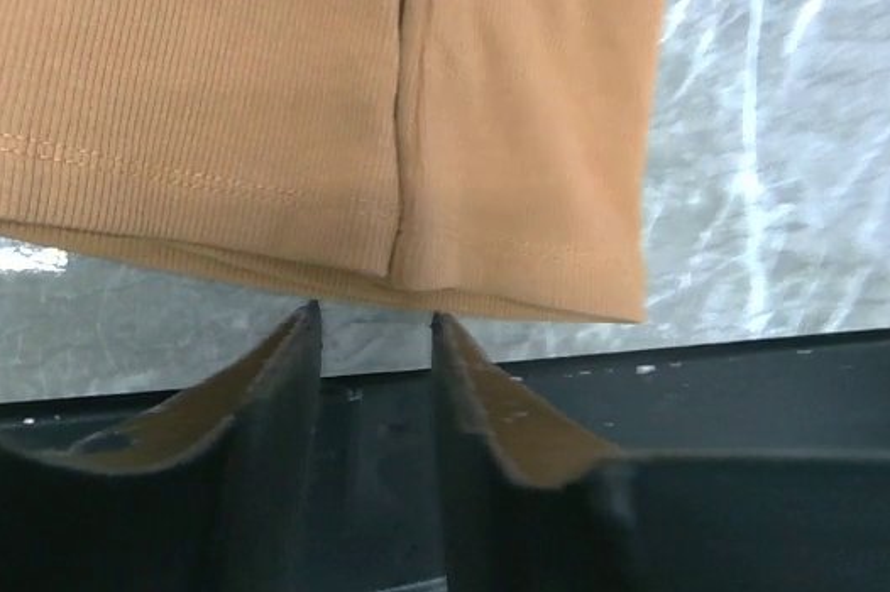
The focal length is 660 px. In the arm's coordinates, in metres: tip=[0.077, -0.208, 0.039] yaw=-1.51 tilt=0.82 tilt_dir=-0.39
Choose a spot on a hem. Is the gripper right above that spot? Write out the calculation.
Hem: pixel (285, 242)
Spot straight below the gripper: (334, 296)
Error right in the picture ≈ -0.015 m
Error up in the picture ≈ 0.016 m
Picture right, in the arm's axes = (cos(yaw), sin(yaw)) = (cos(-1.51), sin(-1.51)) = (0.061, -0.998)
Picture up, in the arm's axes = (-sin(yaw), cos(yaw)) = (0.998, 0.061)
Move = error right × picture right + error up × picture up = -0.015 × (0.061, -0.998) + 0.016 × (0.998, 0.061) = (0.015, 0.016) m
Target = tip + move = (0.077, -0.208) + (0.015, 0.016) = (0.092, -0.192) m
Distance to move = √(0.015² + 0.016²) = 0.022 m
Lined up (within 0.02 m)? 0.022 ≥ 0.02, so no
